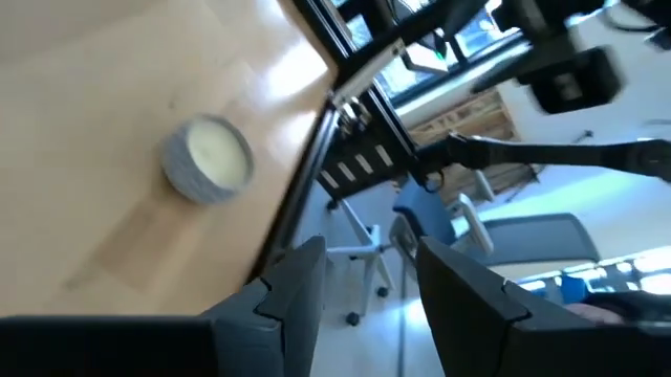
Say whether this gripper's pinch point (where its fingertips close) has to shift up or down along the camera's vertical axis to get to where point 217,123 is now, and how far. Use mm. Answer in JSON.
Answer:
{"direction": "up", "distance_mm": 70}

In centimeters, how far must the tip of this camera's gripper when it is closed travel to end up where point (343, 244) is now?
182.0

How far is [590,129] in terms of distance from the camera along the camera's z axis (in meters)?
2.844

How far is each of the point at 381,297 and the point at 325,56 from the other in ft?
5.804

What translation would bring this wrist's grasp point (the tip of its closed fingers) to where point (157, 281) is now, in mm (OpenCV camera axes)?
(-120, 35, 96)

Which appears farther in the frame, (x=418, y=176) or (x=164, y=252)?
(x=418, y=176)

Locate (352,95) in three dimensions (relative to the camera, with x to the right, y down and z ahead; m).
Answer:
(0.021, -0.147, 0.518)

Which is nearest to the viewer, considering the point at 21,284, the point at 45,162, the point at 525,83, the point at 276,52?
the point at 21,284

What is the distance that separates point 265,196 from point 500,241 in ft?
4.821

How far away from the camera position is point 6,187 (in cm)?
16.2

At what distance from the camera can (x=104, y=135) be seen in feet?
0.687

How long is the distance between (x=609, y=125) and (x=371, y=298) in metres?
2.465

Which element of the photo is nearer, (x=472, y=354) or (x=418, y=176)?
(x=472, y=354)

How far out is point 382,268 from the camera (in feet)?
6.456

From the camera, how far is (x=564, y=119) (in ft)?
9.607

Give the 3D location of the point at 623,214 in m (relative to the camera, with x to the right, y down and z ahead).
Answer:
(2.425, 0.189, 2.859)

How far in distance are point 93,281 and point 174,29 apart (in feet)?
0.722

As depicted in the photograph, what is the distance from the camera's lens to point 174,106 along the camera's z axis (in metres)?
0.263

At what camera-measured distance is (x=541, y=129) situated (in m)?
3.081

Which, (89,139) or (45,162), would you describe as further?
(89,139)

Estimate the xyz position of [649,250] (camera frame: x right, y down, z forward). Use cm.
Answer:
(256.6, 48.6, 277.2)

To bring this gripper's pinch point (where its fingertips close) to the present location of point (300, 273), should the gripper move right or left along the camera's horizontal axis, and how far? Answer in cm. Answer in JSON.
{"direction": "left", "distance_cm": 1.9}

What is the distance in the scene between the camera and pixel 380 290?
6.821ft

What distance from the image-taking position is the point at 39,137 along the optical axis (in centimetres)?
18.0

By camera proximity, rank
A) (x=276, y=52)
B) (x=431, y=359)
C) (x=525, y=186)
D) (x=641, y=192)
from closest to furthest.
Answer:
(x=276, y=52), (x=431, y=359), (x=641, y=192), (x=525, y=186)

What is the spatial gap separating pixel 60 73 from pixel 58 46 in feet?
0.065

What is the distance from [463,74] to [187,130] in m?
3.409
